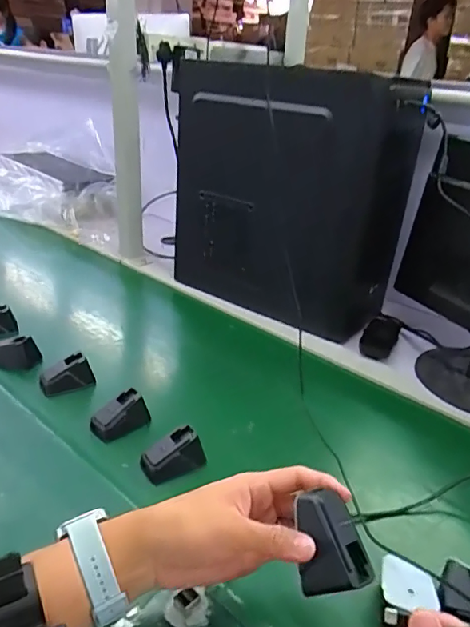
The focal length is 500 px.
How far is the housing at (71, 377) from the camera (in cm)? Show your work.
Edge pixels: (39, 385), (91, 368)
Real size ≈ 7.3 cm
Size in the image = √((91 - 39)² + (385 - 368)²) = 55 px
Depth = focal length · real size / size in the image = 500 · 7.3 / 55 = 66.4 cm
